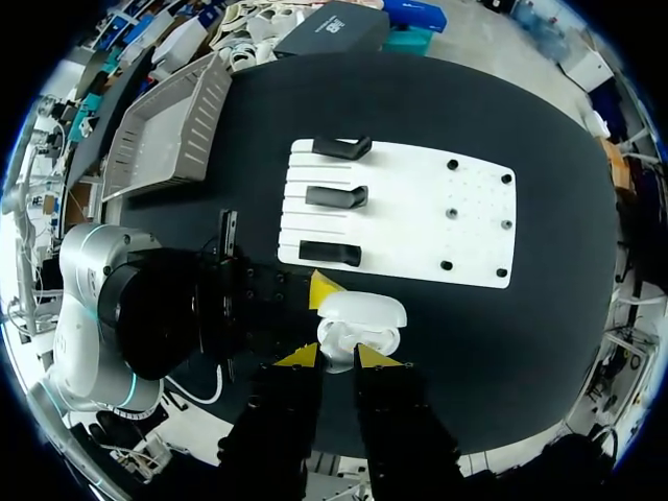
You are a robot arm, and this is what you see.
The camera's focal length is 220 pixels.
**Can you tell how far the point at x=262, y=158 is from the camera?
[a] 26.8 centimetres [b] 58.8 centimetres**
[a]

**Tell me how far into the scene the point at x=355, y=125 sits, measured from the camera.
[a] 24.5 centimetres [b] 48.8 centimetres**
[a]

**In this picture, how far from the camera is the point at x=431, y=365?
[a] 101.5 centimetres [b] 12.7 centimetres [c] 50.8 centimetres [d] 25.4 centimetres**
[d]

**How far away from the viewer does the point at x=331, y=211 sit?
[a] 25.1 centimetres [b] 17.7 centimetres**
[a]

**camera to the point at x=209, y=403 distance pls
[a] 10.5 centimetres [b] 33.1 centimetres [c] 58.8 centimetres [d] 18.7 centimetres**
[b]

